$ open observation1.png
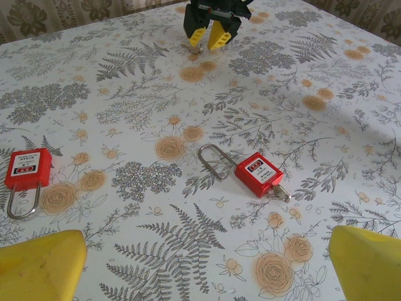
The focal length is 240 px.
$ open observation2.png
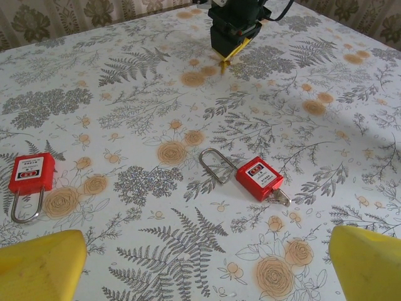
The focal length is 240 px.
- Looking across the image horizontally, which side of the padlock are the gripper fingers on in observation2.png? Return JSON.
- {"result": "right"}
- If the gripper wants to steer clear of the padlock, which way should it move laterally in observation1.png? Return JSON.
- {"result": "right"}
